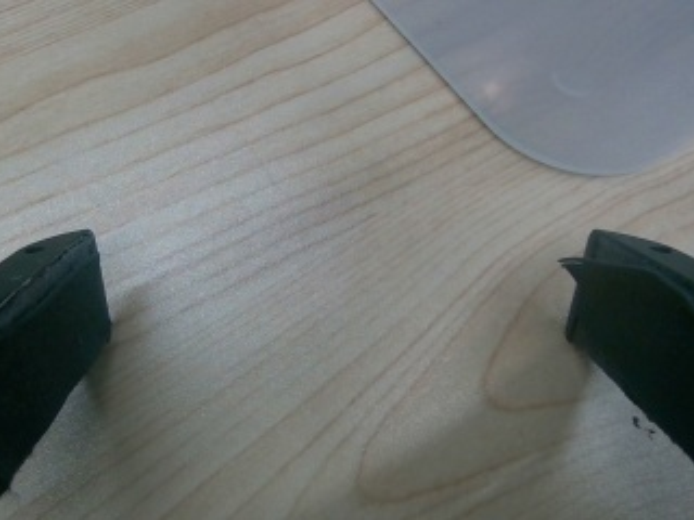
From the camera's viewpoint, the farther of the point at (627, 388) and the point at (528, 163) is the point at (528, 163).
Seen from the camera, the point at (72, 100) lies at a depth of 113 mm.
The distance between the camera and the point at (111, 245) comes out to 100 mm.
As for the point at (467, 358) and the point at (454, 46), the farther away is the point at (454, 46).
